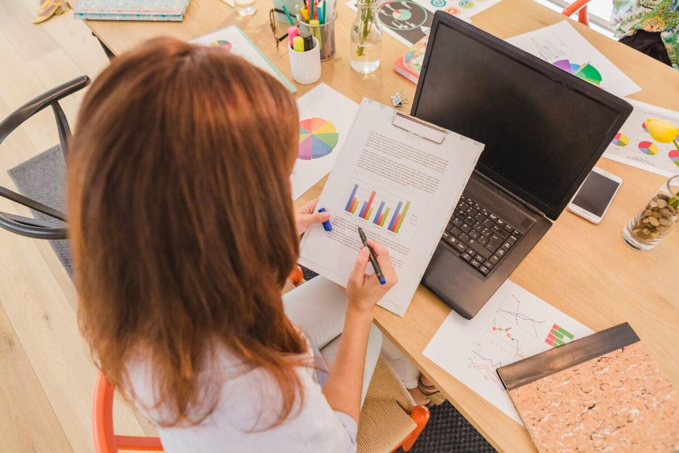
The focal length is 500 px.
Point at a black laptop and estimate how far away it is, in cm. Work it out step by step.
Position in the image: (514, 155)
Endpoints: (473, 315), (517, 49)
Apparent size = sqrt((517 - 473)**2 + (315 - 49)**2) = 270 px
Physical size ~ 36.5 cm
Depth = focal length * physical size / apparent size = 500 * 36.5 / 270 = 67.6 cm
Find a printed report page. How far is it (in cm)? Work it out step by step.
Position in the image: (388, 199)
Endpoints: (341, 284), (429, 130)
Apparent size = sqrt((429 - 341)**2 + (284 - 130)**2) = 177 px
Physical size ~ 24.6 cm
Depth = focal length * physical size / apparent size = 500 * 24.6 / 177 = 69.5 cm
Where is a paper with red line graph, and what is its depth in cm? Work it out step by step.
Position in the image: (500, 339)
Endpoints: (441, 367), (563, 312)
Apparent size = sqrt((563 - 441)**2 + (367 - 312)**2) = 134 px
Physical size ~ 17.3 cm
Depth = focal length * physical size / apparent size = 500 * 17.3 / 134 = 64.6 cm
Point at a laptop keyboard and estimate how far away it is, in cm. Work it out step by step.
Position in the image: (479, 235)
Endpoints: (455, 213), (502, 257)
Apparent size = sqrt((502 - 455)**2 + (257 - 213)**2) = 64 px
Physical size ~ 9.1 cm
Depth = focal length * physical size / apparent size = 500 * 9.1 / 64 = 71.1 cm
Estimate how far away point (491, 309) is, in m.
0.666
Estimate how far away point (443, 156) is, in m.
0.670
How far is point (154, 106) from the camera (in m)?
0.405
